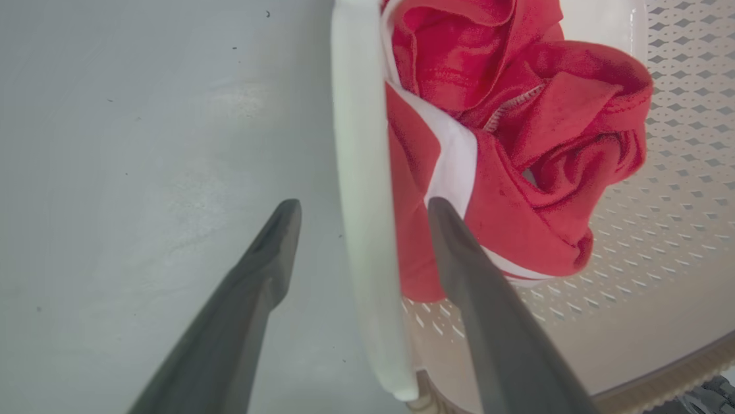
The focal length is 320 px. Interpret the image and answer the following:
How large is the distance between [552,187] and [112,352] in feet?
1.123

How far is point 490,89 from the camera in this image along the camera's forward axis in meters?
0.163

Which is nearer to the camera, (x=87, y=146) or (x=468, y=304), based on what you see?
(x=468, y=304)

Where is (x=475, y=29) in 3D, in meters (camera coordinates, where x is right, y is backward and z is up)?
(0.055, -0.157, 0.090)

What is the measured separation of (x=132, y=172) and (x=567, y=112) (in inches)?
10.89

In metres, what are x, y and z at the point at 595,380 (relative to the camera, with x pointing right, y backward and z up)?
(0.115, -0.161, -0.088)

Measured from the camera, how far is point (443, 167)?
0.488ft

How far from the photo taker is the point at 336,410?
13.04 inches

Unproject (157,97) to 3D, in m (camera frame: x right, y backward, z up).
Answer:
(-0.143, -0.214, 0.074)

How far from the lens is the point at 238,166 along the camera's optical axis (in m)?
0.238

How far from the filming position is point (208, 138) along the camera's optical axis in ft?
0.748

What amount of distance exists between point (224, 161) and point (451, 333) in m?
0.190

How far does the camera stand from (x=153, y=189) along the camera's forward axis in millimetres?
235

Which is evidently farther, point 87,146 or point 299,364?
point 299,364

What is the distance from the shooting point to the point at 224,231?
252mm

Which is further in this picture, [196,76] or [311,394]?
[311,394]

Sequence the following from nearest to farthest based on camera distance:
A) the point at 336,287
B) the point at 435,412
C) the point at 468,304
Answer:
the point at 468,304
the point at 435,412
the point at 336,287

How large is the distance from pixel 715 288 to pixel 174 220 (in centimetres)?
36.8

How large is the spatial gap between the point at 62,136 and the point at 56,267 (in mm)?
102

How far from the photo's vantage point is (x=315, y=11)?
0.208 metres

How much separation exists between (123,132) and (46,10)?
86mm

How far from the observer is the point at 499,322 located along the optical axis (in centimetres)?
6.5

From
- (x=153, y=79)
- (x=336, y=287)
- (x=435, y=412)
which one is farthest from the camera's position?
(x=336, y=287)
